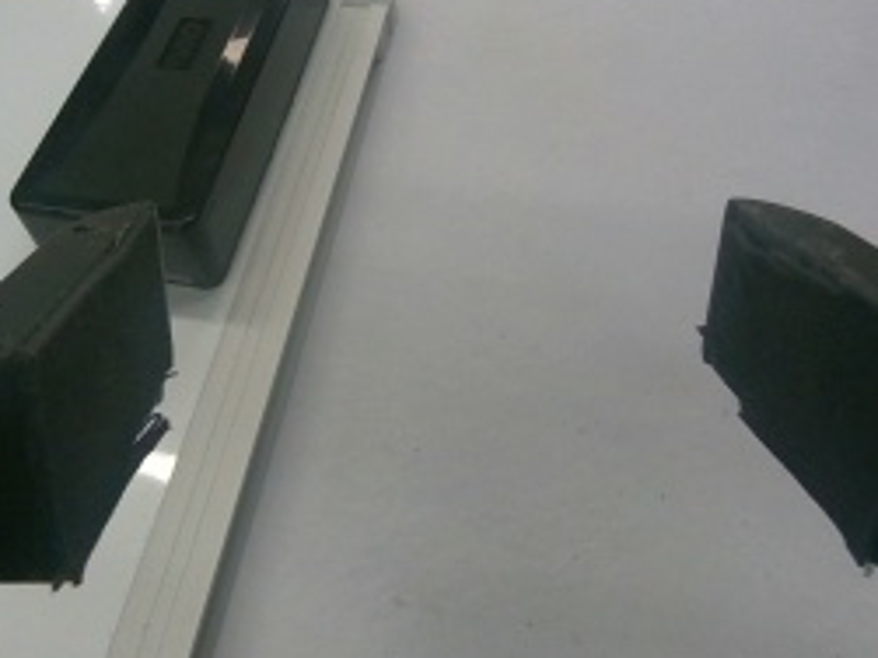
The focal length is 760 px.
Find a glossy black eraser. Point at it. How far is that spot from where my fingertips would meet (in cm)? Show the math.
Where the fingertips would meet: at (443, 299), depth ≈ 11.2 cm
Glossy black eraser: at (176, 82), depth ≈ 20.4 cm
Forward = object depth - fingertip depth = 20.4 - 11.2 = 9.2 cm
Right of the fingertips ≈ -6.4 cm
Down from the fingertips ≈ -5.3 cm
Distance = √(forward² + right² + down²) = √(9.2² + (-6.4)² + (-5.3)²) = 12.4 cm
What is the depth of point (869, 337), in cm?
7.5
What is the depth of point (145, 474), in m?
0.17
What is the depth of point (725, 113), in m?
0.23
